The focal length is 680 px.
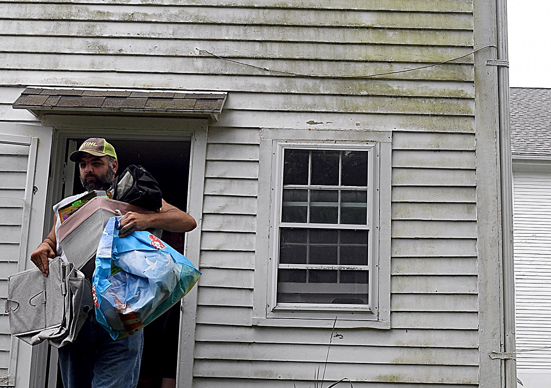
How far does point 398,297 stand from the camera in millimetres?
4602

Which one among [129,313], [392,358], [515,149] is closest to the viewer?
[129,313]

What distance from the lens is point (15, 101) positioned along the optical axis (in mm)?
4951

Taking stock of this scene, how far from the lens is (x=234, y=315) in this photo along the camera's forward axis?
183 inches

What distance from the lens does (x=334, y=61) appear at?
4.98m

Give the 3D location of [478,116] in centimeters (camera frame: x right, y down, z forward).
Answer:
(146, -56, 483)

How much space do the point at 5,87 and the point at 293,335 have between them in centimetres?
271

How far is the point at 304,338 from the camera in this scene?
459cm

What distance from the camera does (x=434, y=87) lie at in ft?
16.1

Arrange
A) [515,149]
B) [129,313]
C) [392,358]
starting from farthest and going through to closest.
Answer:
[515,149] > [392,358] > [129,313]

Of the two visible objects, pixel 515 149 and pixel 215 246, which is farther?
pixel 515 149

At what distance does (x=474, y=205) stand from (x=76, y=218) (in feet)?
8.67

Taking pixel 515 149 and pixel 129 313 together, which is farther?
pixel 515 149

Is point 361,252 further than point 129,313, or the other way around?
point 361,252

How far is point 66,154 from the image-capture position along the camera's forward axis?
17.2 ft

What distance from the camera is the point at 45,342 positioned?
4829 mm

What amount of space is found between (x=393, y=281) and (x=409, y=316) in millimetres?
260

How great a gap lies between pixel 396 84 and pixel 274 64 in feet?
2.93

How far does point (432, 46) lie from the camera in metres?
4.97

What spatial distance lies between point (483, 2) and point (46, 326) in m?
3.70

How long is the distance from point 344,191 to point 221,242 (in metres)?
0.93

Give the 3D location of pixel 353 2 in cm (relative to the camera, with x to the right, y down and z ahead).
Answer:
(58, -141, 506)

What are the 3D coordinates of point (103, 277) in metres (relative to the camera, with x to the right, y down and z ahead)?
(-0.81, 0.40, 3.31)
